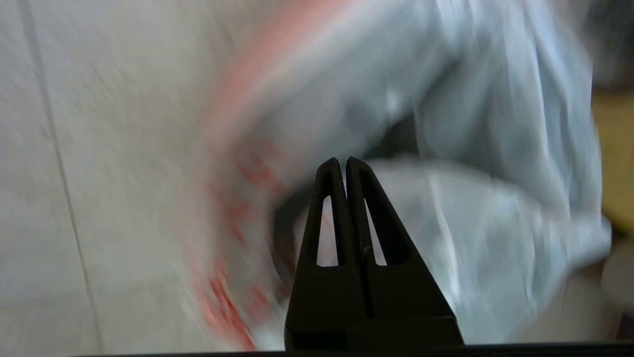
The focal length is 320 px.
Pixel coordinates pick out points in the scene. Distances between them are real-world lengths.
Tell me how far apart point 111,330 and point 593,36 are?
869 millimetres

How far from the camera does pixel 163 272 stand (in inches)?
16.52

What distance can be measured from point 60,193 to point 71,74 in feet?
0.435

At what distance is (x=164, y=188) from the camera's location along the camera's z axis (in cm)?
40.0

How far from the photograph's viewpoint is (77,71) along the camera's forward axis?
344 millimetres

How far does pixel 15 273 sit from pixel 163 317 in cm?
17.1

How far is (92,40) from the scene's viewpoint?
34.2 cm

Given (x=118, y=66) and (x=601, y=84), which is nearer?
(x=118, y=66)

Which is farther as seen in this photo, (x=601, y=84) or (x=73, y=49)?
(x=601, y=84)

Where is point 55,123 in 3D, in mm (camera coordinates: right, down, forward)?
(-287, -65, 349)

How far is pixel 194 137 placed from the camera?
1.323 ft

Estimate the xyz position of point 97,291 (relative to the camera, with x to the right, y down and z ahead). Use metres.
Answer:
(-0.274, 0.134, 0.396)

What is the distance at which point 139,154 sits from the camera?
0.385m

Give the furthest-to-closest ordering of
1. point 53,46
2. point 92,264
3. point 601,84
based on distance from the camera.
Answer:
point 601,84
point 92,264
point 53,46

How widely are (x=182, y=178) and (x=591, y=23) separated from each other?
68.9 centimetres

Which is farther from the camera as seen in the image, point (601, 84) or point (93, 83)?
point (601, 84)

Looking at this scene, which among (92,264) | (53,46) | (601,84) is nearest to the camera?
(53,46)

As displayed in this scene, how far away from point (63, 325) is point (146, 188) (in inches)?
7.72

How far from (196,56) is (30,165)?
217 mm

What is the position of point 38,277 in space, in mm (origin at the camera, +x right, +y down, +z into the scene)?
(-326, 110, 372)

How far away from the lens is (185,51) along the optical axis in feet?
1.234

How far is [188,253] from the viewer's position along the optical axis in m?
0.424

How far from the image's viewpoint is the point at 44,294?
14.85 inches
